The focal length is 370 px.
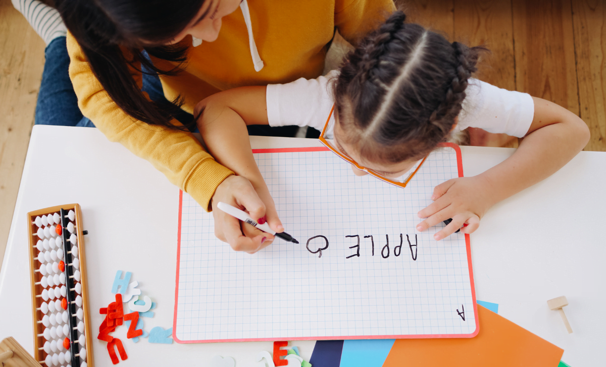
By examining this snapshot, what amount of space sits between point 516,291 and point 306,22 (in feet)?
1.87

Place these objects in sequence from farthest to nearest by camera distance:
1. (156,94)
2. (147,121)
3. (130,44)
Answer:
(156,94) → (147,121) → (130,44)

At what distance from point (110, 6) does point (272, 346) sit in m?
0.52

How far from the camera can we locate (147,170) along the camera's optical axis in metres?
0.68

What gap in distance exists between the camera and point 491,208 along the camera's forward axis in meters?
0.64

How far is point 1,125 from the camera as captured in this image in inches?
50.1

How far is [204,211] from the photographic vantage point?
2.13 ft

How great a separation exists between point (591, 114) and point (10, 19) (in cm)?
207

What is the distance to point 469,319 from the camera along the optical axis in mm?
580

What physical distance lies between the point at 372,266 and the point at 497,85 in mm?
1008

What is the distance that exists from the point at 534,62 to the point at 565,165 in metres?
0.82

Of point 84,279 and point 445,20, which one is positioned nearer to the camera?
point 84,279

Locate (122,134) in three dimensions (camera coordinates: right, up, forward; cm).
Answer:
(-32, 9, 64)

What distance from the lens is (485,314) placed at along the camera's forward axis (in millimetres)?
586

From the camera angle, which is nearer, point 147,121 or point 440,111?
point 440,111

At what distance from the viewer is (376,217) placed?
631 millimetres

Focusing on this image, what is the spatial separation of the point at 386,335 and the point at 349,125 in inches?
13.1

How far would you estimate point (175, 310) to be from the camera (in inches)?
23.8

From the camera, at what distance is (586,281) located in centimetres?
59

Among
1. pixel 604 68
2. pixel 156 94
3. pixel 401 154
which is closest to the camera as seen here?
pixel 401 154

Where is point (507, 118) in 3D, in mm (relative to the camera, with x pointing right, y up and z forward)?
(360, 114, 644)

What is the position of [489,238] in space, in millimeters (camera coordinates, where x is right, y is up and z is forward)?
(316, -94, 622)

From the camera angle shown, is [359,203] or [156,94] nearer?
[359,203]
